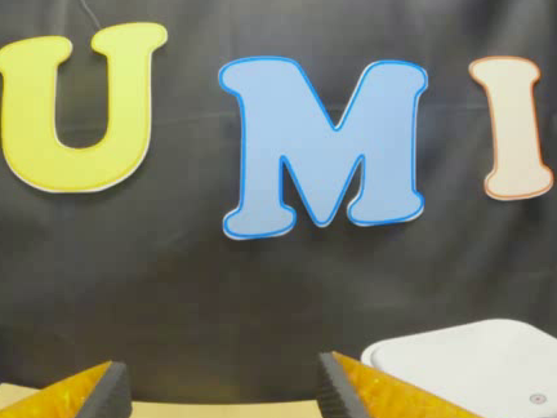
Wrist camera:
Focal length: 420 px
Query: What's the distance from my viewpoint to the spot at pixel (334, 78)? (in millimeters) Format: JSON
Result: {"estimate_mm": 529}
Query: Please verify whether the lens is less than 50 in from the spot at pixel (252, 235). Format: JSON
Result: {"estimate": true}
